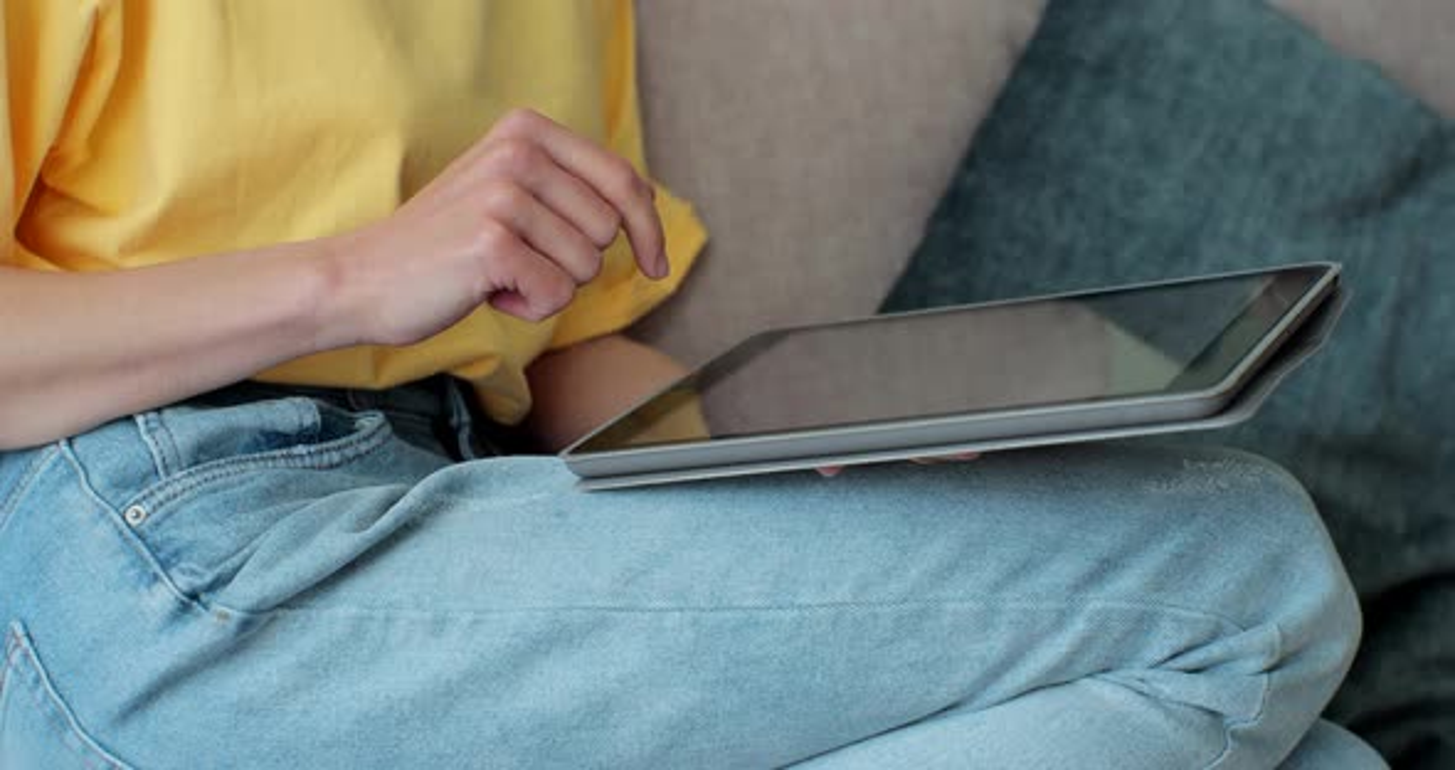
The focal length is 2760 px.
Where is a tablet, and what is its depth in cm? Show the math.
Location: (963, 376)
Edge pixels: (563, 457), (1332, 294)
Size in the image = √((1332 - 563)² + (457 - 294)²) = 786 px
Real size ≈ 25.0 cm
Depth = focal length · real size / size in the image = 2760 · 25.0 / 786 = 87.8 cm
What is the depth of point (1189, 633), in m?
0.846
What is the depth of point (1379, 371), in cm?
110.5
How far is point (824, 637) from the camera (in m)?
0.827
